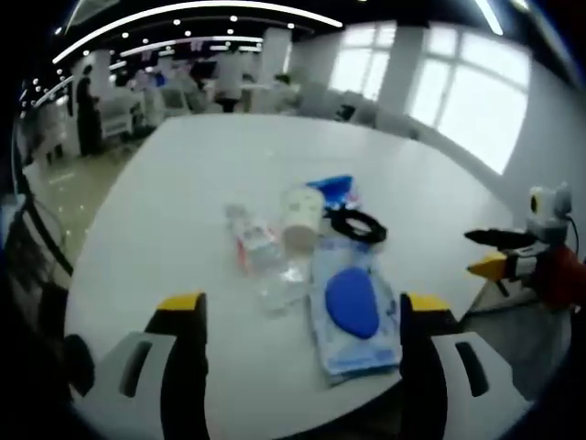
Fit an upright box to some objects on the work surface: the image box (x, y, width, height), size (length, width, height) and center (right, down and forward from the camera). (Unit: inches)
- clear plastic bottle: [226, 204, 82, 107], [6.7, 2.9, 2.1], [-1.9, 1.3, 10.3] in

